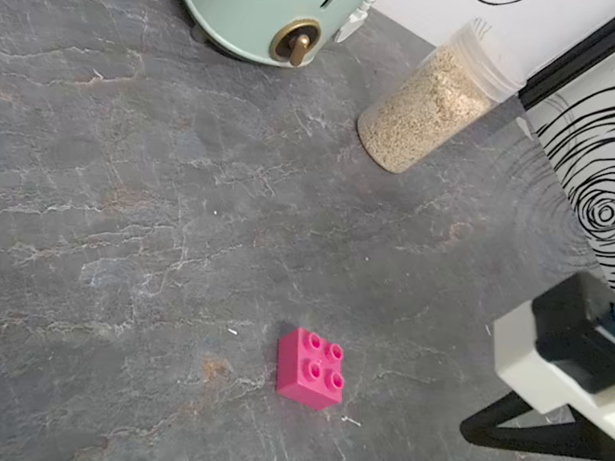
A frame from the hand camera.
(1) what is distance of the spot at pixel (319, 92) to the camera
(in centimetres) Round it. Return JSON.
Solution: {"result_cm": 49}
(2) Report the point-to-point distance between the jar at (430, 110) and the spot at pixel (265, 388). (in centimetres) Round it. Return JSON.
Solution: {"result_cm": 26}
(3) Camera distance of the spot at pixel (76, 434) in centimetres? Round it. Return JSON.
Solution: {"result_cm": 22}
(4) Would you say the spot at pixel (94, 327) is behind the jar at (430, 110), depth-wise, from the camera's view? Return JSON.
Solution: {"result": false}
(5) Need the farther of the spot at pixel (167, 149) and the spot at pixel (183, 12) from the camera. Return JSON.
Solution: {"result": "spot at pixel (183, 12)"}
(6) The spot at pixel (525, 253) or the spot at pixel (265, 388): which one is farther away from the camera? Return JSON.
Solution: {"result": "spot at pixel (525, 253)"}
